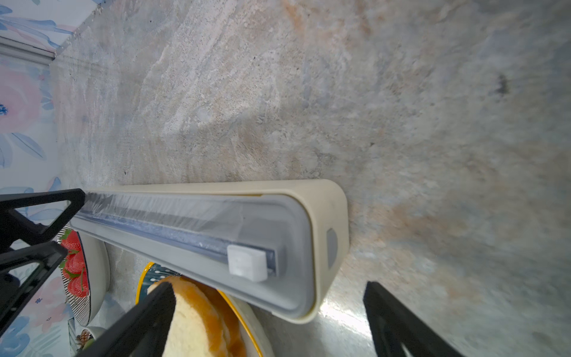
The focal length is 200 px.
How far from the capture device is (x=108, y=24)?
0.990ft

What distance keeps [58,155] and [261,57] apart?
65.0cm

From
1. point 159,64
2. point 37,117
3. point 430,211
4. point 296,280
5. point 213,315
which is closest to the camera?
point 296,280

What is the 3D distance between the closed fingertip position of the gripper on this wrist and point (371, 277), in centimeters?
6.5

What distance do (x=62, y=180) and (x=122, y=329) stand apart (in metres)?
0.669

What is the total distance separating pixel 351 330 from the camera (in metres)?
0.131

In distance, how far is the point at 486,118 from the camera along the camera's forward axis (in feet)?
0.296

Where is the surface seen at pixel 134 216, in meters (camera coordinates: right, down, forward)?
(-0.111, 0.028, 0.160)

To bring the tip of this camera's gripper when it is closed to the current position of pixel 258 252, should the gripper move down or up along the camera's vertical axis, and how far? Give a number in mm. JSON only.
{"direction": "up", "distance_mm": 22}

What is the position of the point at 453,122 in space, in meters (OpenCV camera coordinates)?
(0.087, -0.025, 0.096)

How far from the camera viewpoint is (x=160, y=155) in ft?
0.815

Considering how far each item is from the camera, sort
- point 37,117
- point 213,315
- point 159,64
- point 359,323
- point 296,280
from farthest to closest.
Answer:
point 37,117
point 159,64
point 213,315
point 359,323
point 296,280

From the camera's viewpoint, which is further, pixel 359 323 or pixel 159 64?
pixel 159 64

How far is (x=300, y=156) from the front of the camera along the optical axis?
0.143 meters

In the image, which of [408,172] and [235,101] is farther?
[235,101]

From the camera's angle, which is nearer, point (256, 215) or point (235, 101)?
point (256, 215)

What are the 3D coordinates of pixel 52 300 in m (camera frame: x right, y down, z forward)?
(-0.650, 0.334, 0.586)

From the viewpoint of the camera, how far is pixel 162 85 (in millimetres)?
237

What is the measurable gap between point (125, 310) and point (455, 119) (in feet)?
1.588

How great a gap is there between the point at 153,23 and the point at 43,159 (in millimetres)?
594

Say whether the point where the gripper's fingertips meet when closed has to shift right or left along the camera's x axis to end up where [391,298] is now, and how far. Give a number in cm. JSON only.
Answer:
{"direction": "right", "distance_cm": 4.6}

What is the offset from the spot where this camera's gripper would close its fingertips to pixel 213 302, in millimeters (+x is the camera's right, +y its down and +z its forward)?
(-49, 43, 67)

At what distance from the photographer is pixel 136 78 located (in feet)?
0.871

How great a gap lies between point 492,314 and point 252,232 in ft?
0.388

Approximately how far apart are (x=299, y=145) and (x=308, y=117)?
18mm

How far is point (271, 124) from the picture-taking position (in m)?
0.154

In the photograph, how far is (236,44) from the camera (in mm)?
171
